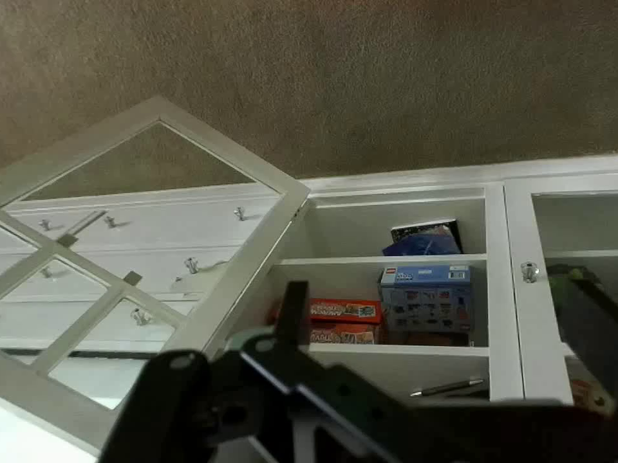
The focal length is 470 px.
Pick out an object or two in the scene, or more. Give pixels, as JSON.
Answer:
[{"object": "open glass-paned door", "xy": [94, 270]}]

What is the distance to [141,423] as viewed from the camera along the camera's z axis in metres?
0.092

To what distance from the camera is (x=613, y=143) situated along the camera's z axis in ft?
3.628

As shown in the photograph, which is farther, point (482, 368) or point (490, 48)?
point (490, 48)

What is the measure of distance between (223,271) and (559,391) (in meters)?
0.676

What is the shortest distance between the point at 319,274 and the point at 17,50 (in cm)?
113.8

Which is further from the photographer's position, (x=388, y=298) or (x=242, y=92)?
(x=242, y=92)

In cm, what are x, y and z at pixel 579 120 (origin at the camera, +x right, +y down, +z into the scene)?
(65.7, -27.1, 110.1)

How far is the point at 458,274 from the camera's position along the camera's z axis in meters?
0.955

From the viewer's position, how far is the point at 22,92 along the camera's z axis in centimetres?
155.4

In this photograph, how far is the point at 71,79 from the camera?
1.475m

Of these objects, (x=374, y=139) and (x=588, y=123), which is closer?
(x=588, y=123)

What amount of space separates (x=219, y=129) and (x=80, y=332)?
2.712ft

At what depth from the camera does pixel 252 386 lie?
0.113m

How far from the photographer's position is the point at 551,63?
1.051 metres

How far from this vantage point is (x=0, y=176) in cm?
89.9

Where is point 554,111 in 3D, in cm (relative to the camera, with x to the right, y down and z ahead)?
(59.9, -29.3, 110.8)

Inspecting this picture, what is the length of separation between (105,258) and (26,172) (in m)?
0.211
